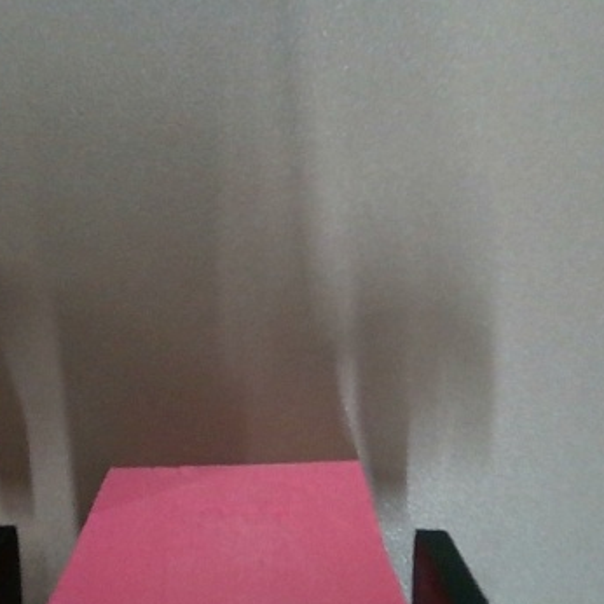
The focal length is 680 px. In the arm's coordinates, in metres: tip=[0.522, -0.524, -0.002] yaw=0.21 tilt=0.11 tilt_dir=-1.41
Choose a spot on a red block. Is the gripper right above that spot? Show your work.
Red block: pixel (227, 587)
Spot straight below the gripper: (217, 557)
Offset right in the picture ≈ 0.006 m
Offset up in the picture ≈ 0.024 m (as if seen from straight overhead; perspective puts the point's pixel below the landing spot)
Picture right, in the arm's axes = (cos(yaw), sin(yaw)) = (cos(0.21), sin(0.21)) = (0.978, 0.208)
Picture up, in the arm's axes = (-sin(yaw), cos(yaw)) = (-0.208, 0.978)
Move = offset right · picture right + offset up · picture up = 0.006 · (0.978, 0.208) + 0.024 · (-0.208, 0.978) = (0.001, 0.025) m
Goal = tip + move = (0.522, -0.524) + (0.001, 0.025) = (0.523, -0.499) m
Distance to move = √(0.001² + 0.025²) = 0.025 m
Lined up (within 0.02 m)? 0.025 ≥ 0.02, so no
